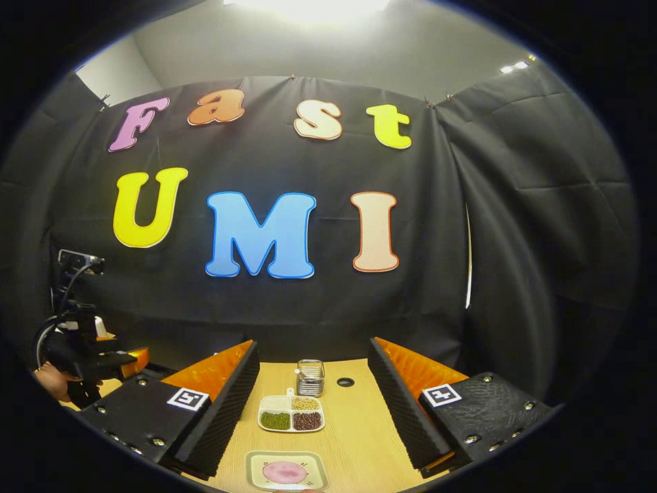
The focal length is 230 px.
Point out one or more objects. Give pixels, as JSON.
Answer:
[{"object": "table", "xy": [353, 437]}]

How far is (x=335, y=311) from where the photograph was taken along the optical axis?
696 mm

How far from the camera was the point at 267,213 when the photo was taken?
643mm

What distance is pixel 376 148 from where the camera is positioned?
72.0 centimetres

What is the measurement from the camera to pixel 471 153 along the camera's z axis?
0.64 meters

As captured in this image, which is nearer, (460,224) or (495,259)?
(495,259)

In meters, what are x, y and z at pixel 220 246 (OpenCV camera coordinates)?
(-0.330, -0.002, 0.612)

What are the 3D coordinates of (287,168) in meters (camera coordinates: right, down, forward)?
(-0.128, -0.283, 0.654)

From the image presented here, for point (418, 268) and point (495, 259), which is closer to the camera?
point (495, 259)

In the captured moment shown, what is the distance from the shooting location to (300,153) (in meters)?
0.66

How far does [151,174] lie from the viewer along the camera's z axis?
536mm

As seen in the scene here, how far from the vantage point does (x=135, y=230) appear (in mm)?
528

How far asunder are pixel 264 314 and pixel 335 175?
0.56 metres

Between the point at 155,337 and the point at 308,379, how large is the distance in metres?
0.59

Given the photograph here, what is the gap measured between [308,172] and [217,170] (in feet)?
0.99

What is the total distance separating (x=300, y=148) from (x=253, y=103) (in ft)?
1.01

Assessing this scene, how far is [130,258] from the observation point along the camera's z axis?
526 millimetres
